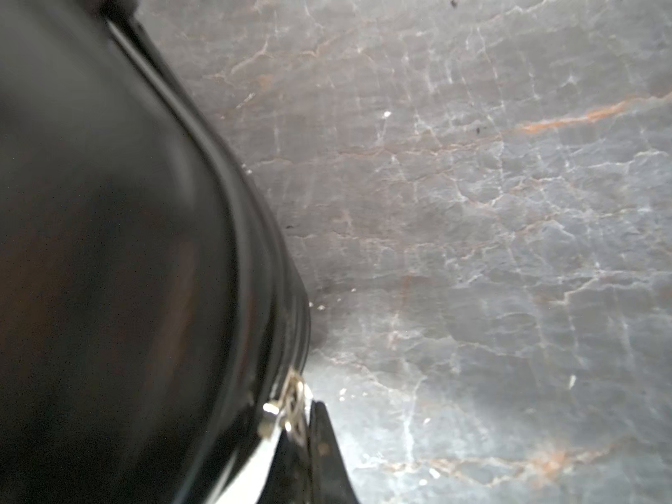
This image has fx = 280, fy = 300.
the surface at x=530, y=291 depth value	15.9 centimeters
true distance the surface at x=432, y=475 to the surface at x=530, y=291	10.1 centimeters
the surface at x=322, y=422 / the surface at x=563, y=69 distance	23.3 centimeters
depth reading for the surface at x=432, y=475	14.5 centimeters
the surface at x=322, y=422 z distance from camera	8.1 centimeters
